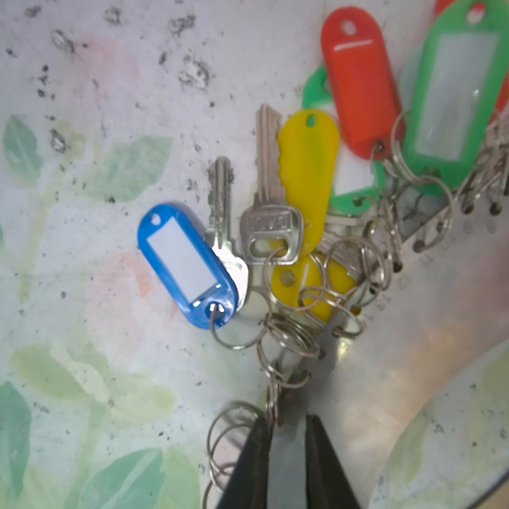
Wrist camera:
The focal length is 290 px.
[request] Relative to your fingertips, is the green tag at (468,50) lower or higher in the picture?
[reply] higher
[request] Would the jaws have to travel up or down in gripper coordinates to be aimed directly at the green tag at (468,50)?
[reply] up
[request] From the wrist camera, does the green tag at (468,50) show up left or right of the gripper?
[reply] right
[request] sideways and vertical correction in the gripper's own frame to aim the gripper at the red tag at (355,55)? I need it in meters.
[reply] 0.025 meters right / 0.104 meters up
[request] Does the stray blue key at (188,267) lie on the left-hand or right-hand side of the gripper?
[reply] left
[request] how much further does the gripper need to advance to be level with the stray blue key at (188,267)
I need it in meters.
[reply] 0.034 meters
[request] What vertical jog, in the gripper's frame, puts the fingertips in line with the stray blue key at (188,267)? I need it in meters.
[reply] 0.040 meters up
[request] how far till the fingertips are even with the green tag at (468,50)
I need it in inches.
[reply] 1.3 inches
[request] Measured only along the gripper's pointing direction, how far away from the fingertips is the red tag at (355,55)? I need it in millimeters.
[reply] 55 millimeters
